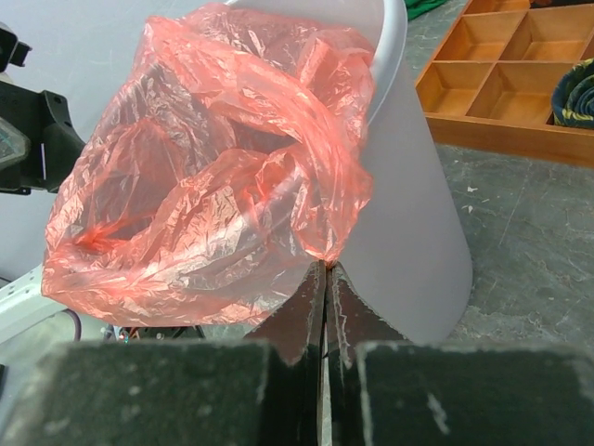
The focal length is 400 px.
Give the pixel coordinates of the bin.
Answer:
[404,224]

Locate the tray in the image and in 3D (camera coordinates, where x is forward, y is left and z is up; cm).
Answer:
(588, 158), at (35.0, -27.2, 6.0)

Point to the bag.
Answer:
(218, 186)

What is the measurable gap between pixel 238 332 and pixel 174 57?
33.1cm

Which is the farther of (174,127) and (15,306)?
(15,306)

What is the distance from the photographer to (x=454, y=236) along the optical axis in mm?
313

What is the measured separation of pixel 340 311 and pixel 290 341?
0.02 m

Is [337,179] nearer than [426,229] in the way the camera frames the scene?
Yes

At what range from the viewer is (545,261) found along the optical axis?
0.34 meters

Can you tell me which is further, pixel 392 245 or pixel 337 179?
pixel 392 245

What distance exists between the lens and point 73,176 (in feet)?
0.87

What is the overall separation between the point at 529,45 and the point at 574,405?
1.843 feet

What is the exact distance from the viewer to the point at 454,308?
340 mm

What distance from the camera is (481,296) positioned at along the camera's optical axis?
0.36 metres

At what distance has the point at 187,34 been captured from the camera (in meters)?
0.28

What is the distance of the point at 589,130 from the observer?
1.075 ft

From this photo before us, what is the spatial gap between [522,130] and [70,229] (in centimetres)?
38.3

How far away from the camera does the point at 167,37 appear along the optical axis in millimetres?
295

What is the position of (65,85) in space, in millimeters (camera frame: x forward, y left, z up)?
(708, 389, 233)

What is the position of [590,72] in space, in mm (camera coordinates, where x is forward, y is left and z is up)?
(354, -277, 142)
